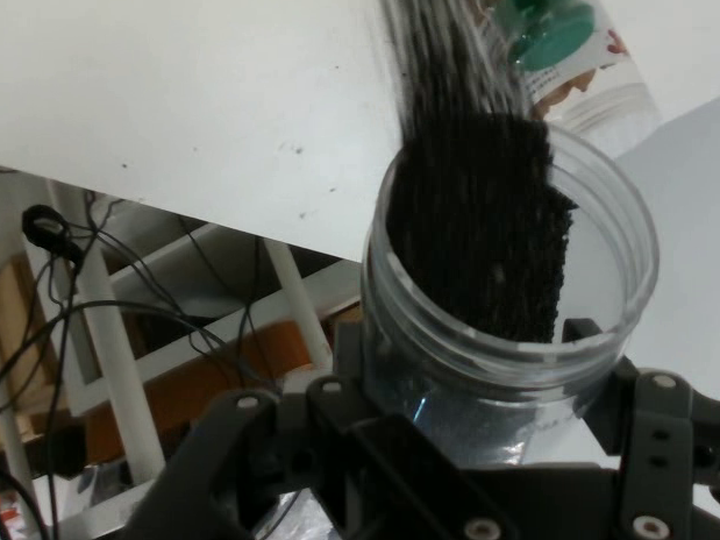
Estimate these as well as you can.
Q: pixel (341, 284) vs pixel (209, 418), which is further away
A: pixel (341, 284)
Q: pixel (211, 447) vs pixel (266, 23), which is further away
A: pixel (266, 23)
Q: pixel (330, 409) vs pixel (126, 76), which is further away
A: pixel (126, 76)
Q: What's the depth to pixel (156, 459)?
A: about 0.802 metres
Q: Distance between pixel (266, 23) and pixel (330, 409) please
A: about 0.280 metres
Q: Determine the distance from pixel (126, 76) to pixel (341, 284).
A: about 0.972 metres
